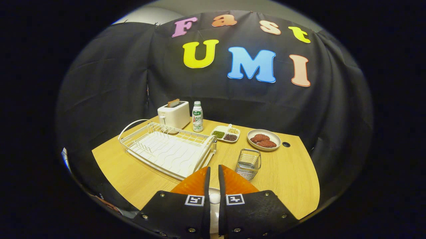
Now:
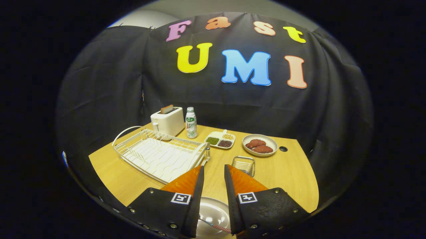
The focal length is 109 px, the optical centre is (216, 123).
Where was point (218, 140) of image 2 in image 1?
[224, 134]
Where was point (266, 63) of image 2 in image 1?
[271, 61]
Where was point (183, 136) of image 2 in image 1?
[189, 129]
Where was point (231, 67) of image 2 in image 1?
[237, 63]
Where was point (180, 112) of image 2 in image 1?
[186, 106]
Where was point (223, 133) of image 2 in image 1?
[228, 128]
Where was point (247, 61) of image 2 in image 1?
[252, 58]
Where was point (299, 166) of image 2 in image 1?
[301, 161]
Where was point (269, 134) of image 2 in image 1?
[272, 130]
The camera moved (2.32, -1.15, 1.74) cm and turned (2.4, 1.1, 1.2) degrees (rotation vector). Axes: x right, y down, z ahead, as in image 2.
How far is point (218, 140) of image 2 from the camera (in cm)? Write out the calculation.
In image 1: (224, 134)
Lens distortion: small
Corrected for the turn = (224, 134) rotated by (-2.4, -1.1, -1.2) degrees = (222, 138)
Disparity in x = 222 - 218 = 4 px, too small to triangulate
Depth: about 59.5 cm
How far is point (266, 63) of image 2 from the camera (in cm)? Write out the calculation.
In image 1: (271, 61)
Lens distortion: too large to triangulate
Depth: about 59.2 cm
